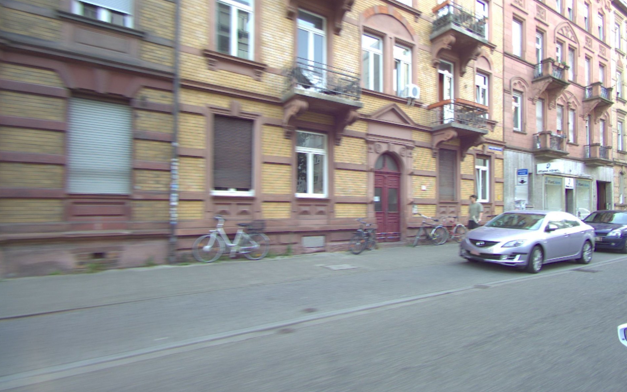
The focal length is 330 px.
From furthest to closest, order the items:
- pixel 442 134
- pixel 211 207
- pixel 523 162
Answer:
pixel 523 162
pixel 442 134
pixel 211 207

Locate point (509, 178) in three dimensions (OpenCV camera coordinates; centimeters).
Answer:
(958, -80, 1580)

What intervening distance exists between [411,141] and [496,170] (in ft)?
19.1

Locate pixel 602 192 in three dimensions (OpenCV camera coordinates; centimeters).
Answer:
(2003, -26, 2234)

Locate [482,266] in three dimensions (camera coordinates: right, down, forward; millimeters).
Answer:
(4133, 1665, 7927)

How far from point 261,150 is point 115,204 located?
12.6 ft

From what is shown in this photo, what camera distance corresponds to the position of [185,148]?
8.21 metres

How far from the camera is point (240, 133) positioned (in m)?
9.21

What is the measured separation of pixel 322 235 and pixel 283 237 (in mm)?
1386

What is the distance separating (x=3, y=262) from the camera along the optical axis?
645 cm

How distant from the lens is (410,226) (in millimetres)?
12287

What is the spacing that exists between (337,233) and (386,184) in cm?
296

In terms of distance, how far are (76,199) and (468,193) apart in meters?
14.0

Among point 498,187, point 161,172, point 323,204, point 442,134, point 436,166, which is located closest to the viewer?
point 161,172

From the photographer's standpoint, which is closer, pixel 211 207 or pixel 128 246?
pixel 128 246

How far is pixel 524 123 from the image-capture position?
16.8 metres

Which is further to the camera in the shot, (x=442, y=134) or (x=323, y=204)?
(x=442, y=134)

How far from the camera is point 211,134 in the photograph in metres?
8.75

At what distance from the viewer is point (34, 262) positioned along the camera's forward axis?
6644 millimetres

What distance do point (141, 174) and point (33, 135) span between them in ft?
6.80

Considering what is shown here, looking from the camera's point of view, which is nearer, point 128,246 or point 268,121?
point 128,246

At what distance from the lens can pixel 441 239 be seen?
12.7 m

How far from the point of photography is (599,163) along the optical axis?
2152cm
